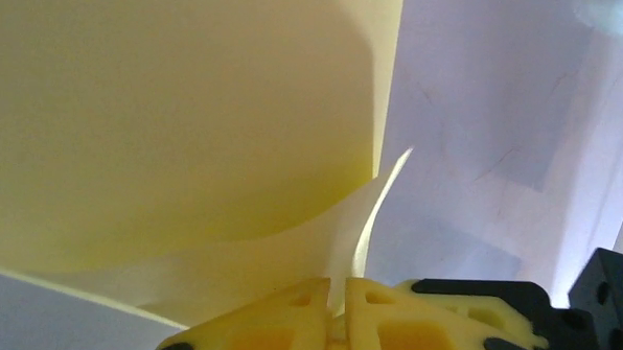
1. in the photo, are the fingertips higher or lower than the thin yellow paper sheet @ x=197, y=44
lower
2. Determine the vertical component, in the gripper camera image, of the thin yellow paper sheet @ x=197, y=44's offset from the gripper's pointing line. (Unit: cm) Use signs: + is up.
+5.6
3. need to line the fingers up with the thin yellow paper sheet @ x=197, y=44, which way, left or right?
left
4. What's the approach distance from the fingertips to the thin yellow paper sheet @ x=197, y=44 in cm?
0.6
